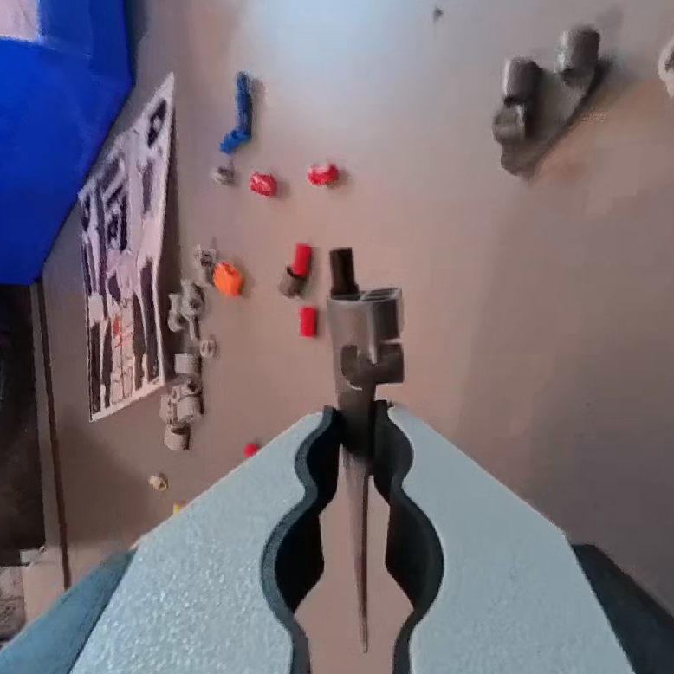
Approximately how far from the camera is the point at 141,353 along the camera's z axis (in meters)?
0.36

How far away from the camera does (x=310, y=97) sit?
0.26 m

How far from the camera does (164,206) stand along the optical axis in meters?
0.35

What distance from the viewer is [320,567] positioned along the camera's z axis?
106 mm

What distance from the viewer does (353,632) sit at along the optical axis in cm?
20.3

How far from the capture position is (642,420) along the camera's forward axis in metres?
0.14

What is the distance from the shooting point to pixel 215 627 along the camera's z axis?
0.08 m

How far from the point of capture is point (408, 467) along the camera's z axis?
110 mm
